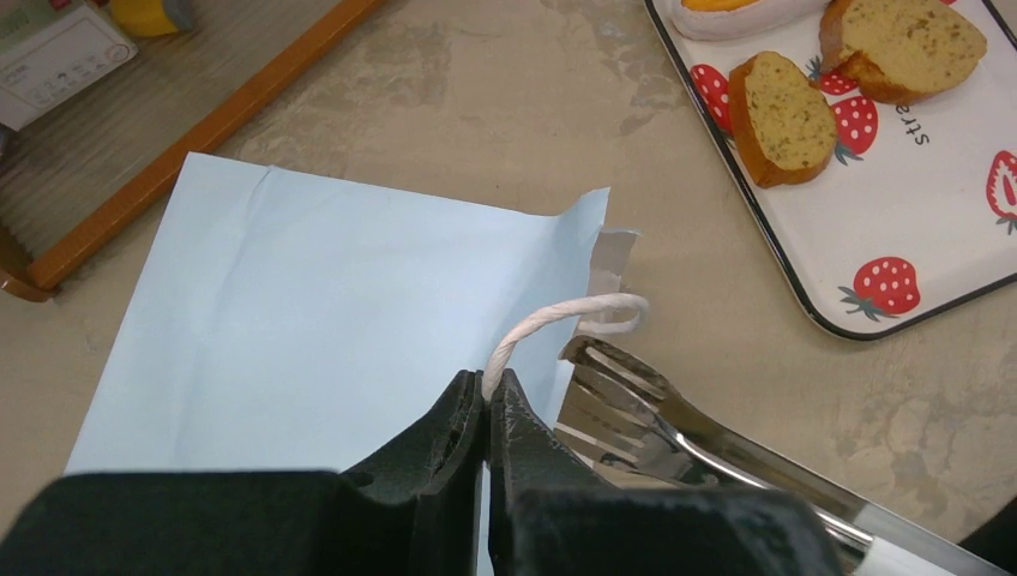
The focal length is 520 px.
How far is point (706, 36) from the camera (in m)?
0.417
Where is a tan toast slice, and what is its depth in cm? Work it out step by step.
Position in the image: (782, 114)
Edge pixels: (750, 60), (809, 179)
Size in the image = √((809 - 750)² + (179 - 60)²) = 133 px
Physical size ≈ 10.3 cm
Depth = focal length · physical size / size in the image = 520 · 10.3 / 133 = 40.3 cm
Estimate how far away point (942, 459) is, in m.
0.367
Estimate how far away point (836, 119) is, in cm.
41.8
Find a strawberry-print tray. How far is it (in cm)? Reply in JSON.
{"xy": [891, 234], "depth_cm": 39.8}
